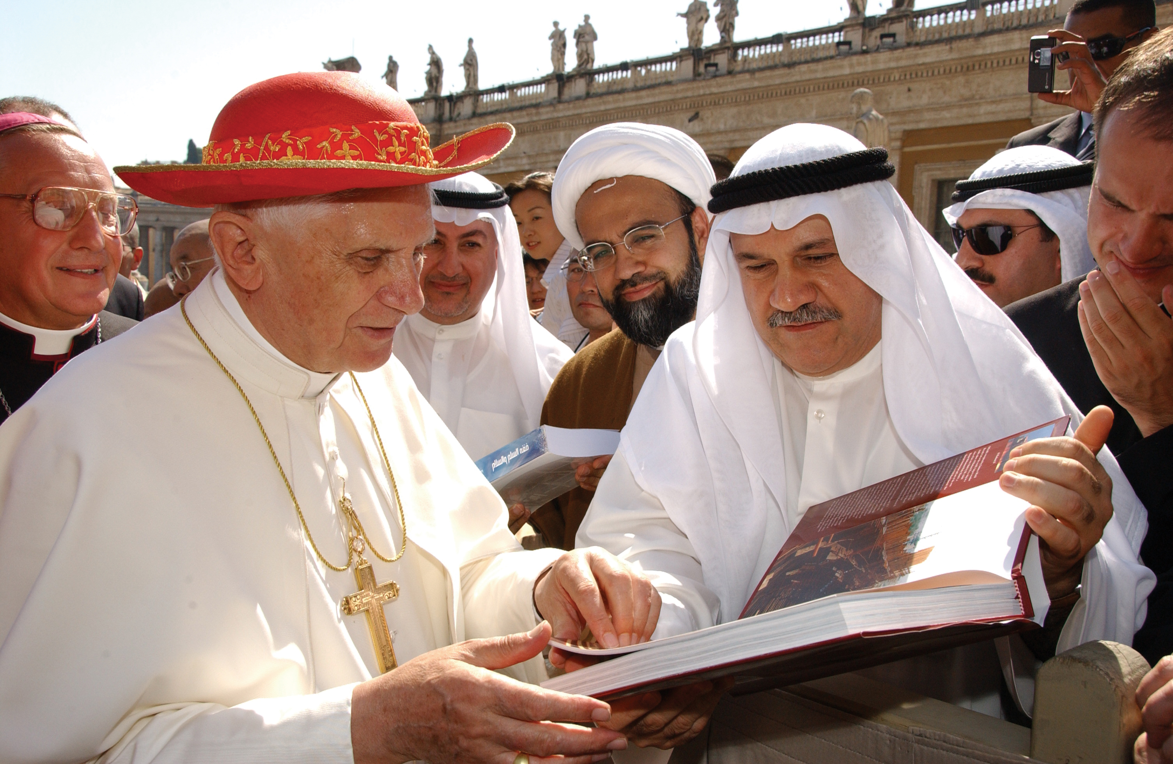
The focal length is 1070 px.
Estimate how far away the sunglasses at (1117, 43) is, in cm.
187.4
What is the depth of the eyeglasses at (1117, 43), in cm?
187.4
